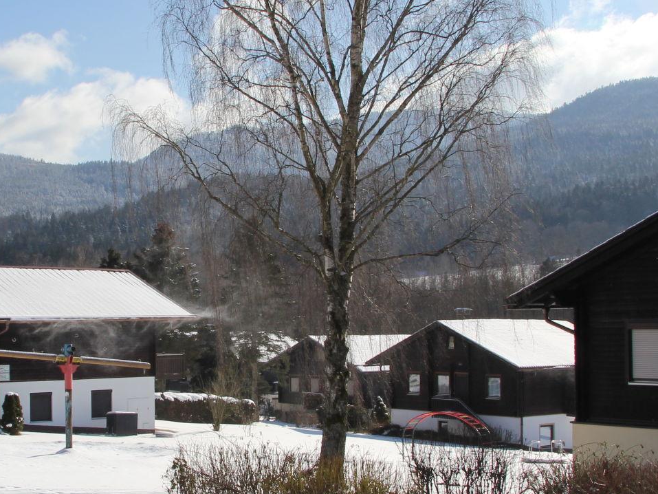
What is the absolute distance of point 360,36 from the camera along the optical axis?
16.4 meters

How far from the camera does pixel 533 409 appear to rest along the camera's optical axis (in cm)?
4616

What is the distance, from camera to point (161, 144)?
1662 cm

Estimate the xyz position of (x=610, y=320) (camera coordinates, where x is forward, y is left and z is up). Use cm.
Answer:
(2375, -642, -169)

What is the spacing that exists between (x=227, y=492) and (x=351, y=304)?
178 inches

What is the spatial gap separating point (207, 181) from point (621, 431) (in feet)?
38.8

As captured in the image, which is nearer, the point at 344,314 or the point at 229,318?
the point at 344,314

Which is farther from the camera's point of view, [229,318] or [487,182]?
[229,318]

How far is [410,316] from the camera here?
1792 cm

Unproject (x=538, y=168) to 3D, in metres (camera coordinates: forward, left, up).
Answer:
(17.14, -3.45, 1.29)

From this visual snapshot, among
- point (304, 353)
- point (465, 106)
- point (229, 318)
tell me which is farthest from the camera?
point (304, 353)

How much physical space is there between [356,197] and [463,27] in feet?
10.5

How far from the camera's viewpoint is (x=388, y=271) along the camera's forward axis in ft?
57.2

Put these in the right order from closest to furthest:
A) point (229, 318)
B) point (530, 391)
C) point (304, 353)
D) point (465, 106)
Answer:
point (465, 106) → point (229, 318) → point (530, 391) → point (304, 353)

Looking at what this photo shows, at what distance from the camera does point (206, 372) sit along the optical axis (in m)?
57.8

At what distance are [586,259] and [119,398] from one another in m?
23.6

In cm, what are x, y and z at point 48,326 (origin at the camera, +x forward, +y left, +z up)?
(3991, 1145, -325)

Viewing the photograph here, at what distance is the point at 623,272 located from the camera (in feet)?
77.4

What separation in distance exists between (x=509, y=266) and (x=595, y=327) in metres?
8.48

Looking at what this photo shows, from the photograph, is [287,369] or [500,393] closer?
[500,393]

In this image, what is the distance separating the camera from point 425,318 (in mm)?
18579

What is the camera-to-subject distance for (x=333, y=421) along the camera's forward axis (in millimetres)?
16850

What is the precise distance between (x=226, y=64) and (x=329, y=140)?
2.11 metres
